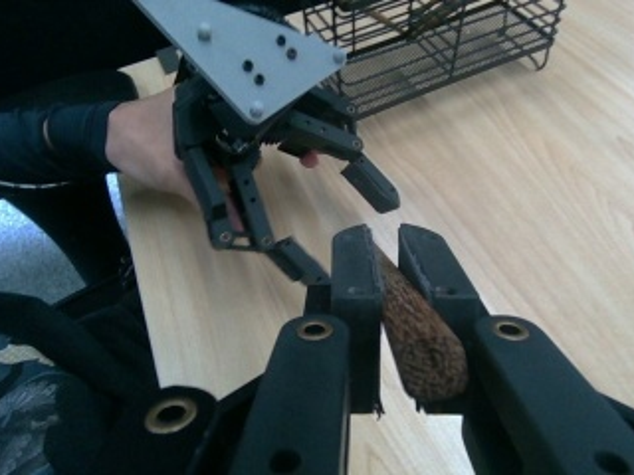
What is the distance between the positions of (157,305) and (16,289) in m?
1.06

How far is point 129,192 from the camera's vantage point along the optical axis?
36.8cm

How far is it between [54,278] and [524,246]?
118.2cm

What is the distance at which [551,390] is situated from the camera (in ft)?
0.18

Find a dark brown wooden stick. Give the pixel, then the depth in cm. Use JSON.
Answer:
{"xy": [417, 337], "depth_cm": 7.4}

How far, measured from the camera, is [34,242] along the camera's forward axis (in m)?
1.22

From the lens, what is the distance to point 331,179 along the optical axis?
1.142 ft

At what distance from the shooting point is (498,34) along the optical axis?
0.42 meters

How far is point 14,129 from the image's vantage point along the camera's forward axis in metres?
0.30

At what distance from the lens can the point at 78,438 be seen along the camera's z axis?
268mm

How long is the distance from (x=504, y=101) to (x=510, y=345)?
36.3 centimetres

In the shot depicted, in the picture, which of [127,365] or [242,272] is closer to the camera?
[242,272]

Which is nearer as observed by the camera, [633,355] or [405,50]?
[633,355]

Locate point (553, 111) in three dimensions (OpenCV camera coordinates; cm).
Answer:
(20.6, -10.9, 35.9)

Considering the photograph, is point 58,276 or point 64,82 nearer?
point 64,82

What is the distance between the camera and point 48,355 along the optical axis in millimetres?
315

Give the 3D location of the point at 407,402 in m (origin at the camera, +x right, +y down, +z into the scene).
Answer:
(0.052, 0.095, 0.245)

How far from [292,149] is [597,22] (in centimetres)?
36.9
